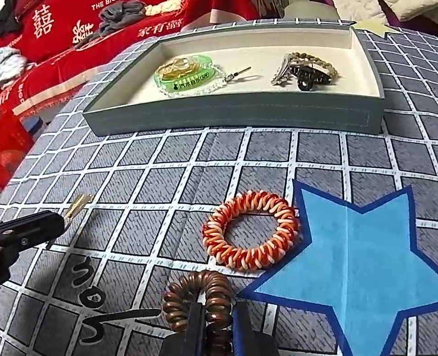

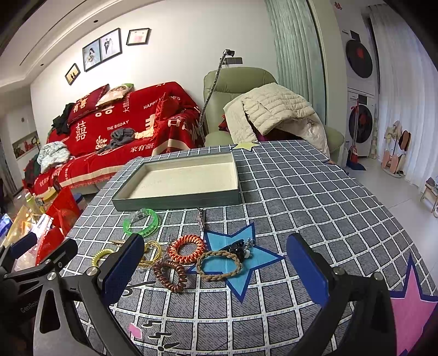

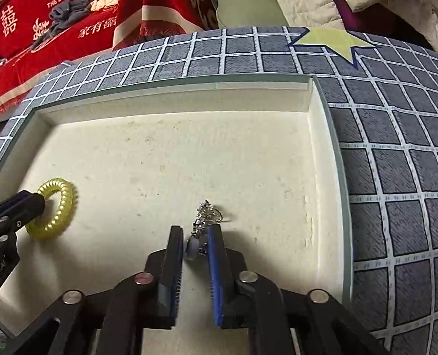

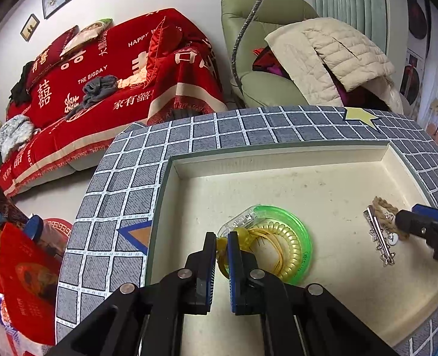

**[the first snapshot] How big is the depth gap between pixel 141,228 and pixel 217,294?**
approximately 6.3 cm

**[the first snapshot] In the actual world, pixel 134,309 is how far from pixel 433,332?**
approximately 17.2 cm

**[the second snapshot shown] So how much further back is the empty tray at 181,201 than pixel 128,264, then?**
approximately 24.8 cm

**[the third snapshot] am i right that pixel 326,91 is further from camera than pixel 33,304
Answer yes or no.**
yes

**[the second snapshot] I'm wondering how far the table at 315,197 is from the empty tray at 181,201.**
approximately 27.9 cm

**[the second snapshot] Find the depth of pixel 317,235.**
approximately 22.8 cm

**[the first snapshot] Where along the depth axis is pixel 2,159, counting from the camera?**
approximately 50.2 cm

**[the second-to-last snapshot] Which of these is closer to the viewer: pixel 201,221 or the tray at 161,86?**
pixel 201,221

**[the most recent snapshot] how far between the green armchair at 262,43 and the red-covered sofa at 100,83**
approximately 102.2 cm

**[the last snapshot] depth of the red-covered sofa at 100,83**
approximately 92.4 cm

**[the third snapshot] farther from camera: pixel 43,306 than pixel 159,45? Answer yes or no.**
no

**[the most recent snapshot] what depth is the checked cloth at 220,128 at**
approximately 28.2 cm

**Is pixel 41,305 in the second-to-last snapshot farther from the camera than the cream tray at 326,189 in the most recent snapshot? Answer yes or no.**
no

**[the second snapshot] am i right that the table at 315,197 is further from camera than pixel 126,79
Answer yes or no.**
no

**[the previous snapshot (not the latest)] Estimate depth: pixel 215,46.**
approximately 24.4 cm

